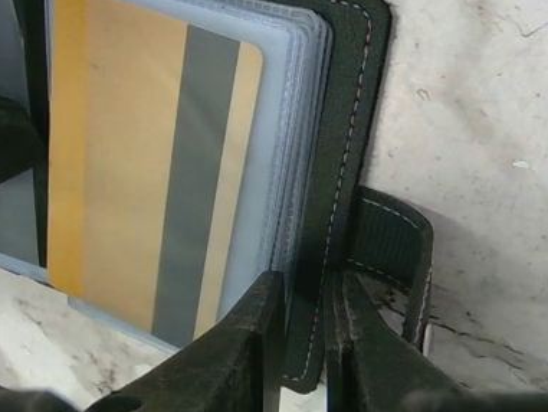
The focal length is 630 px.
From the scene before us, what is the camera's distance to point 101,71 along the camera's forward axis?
148 millimetres

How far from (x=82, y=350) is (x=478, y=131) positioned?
147 mm

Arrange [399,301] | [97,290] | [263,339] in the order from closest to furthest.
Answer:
[263,339]
[399,301]
[97,290]

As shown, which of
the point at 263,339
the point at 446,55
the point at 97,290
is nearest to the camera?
the point at 263,339

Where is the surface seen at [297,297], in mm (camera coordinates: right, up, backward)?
(6, -23, -155)

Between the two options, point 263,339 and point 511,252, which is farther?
point 511,252

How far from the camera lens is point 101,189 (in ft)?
0.53

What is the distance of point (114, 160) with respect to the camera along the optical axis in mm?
156

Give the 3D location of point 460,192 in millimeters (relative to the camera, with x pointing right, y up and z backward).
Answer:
(41, 3, -133)

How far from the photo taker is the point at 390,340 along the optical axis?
0.10m

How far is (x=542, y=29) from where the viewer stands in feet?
0.38

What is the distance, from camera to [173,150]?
5.82 inches

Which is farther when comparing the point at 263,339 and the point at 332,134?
the point at 332,134

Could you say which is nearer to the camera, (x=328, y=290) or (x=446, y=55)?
(x=446, y=55)

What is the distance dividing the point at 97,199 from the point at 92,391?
0.275 ft

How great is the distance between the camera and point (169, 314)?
167 millimetres

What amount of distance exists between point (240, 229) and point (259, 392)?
0.191ft

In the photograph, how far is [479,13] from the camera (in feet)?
0.39

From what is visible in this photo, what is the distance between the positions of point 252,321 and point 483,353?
0.07 m

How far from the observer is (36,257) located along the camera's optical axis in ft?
0.62

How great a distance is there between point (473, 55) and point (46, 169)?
0.11 metres

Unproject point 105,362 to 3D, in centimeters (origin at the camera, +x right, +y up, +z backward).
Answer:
(-5.4, -5.0, -20.6)

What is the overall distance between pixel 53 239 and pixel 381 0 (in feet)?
0.35
